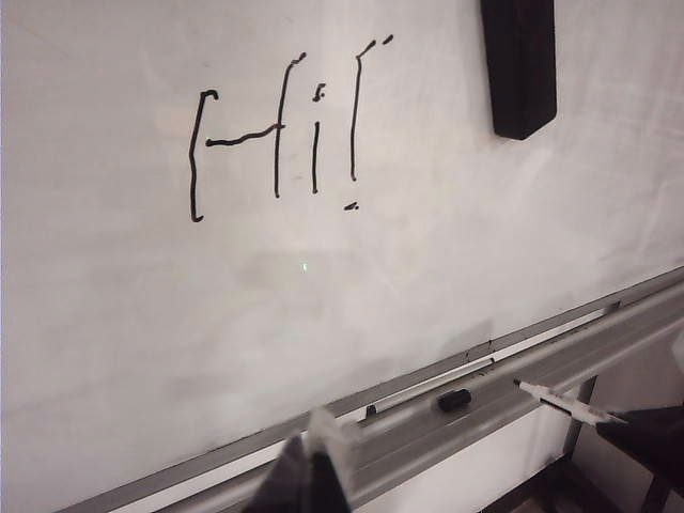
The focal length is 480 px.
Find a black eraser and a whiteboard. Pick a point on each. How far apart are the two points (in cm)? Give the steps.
Black eraser: pixel (518, 26), depth ~ 35.0 cm
Whiteboard: pixel (167, 336), depth ~ 31.0 cm
Difference in the image plane ~ 32.1 cm
Depth difference = 35.0 - 31.0 = 4.0 cm
Total distance = sqrt(difference in the image plane**2 + depth difference**2) = sqrt(32.1**2 + 4.0**2) = 32.3 cm
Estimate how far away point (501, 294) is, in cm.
53.1
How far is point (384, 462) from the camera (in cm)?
43.0
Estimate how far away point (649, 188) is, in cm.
64.4
